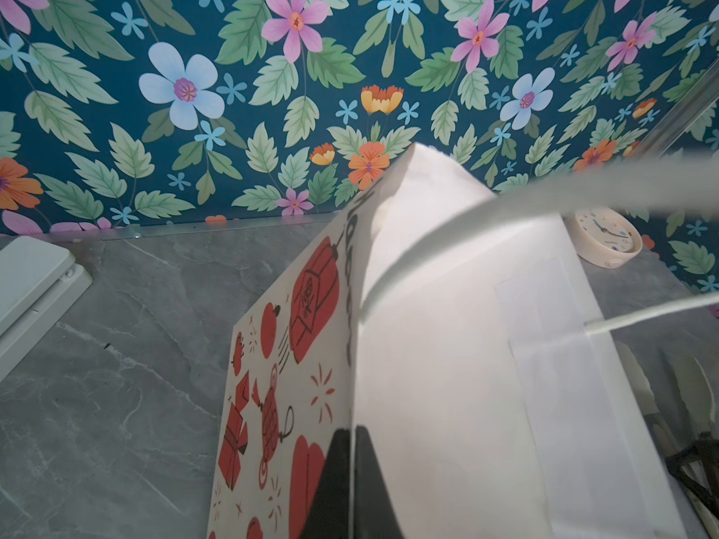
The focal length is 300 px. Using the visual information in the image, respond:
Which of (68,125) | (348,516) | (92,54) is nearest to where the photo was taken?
(348,516)

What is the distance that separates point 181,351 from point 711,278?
2.981ft

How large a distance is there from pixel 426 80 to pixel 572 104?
28.4 cm

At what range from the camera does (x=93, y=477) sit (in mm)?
273

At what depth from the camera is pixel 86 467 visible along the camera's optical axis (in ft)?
0.906

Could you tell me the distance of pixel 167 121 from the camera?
0.369 metres

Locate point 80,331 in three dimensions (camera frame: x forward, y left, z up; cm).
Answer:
(34.5, 32.7, -6.7)

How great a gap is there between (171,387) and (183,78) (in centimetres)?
32.7

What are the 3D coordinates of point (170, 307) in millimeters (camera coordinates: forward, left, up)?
(380, 242, -46)

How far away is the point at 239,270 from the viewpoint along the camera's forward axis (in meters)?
0.428

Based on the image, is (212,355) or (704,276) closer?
(212,355)

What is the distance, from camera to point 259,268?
43.5 centimetres

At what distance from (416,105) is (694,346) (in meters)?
0.565

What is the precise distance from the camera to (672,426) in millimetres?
403

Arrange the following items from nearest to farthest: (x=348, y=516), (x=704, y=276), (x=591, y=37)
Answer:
(x=348, y=516) → (x=591, y=37) → (x=704, y=276)

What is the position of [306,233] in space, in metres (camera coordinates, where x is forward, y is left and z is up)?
(0.491, 0.088, 0.054)

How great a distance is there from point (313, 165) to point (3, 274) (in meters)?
0.379

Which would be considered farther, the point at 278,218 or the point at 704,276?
the point at 704,276

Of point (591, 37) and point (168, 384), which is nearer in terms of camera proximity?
point (168, 384)

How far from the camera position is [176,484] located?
281mm

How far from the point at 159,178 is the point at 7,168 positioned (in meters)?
0.157

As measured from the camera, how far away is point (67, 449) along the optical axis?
28.2cm

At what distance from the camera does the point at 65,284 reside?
0.348 metres
